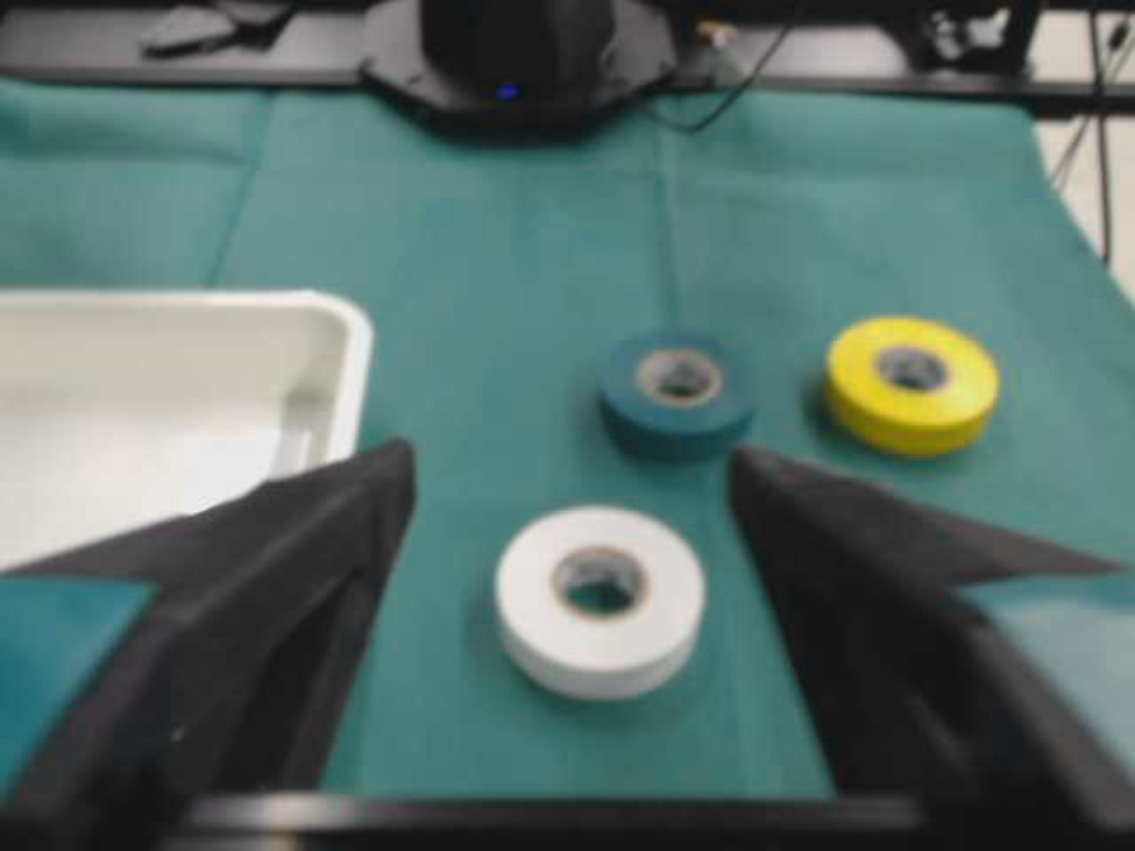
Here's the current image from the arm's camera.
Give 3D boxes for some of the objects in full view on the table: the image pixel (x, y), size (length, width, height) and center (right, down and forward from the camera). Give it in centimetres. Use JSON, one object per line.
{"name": "white tape roll", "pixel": [598, 603], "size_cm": [7.4, 7.3, 2.0], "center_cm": [1.1, 6.7, 42.1]}
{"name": "blue tape roll", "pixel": [664, 394], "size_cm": [7.0, 6.6, 1.9], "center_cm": [4.8, -1.3, 50.8]}

